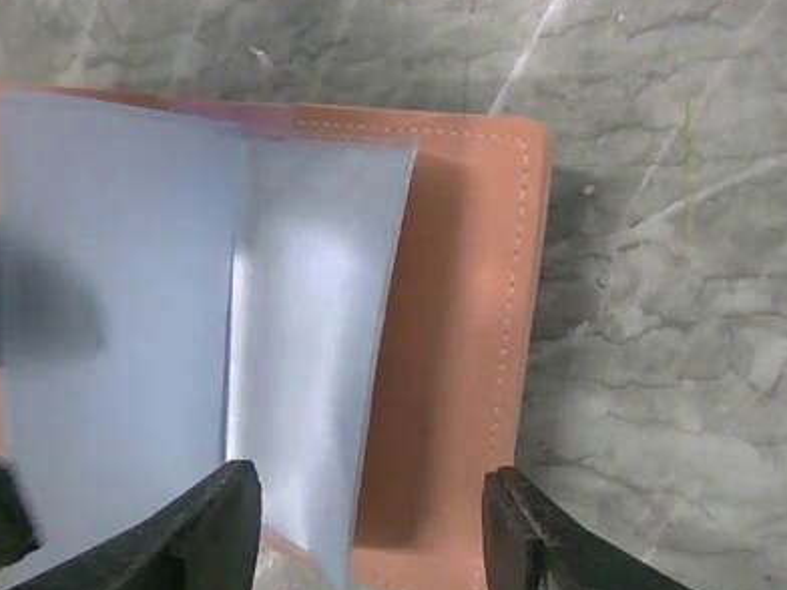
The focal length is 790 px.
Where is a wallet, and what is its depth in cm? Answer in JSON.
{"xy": [374, 452], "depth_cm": 16.9}
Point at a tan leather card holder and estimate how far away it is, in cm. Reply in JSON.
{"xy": [462, 289], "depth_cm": 15.0}
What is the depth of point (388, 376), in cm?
16.3
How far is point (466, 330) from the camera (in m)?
0.151
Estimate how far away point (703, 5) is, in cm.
14.6
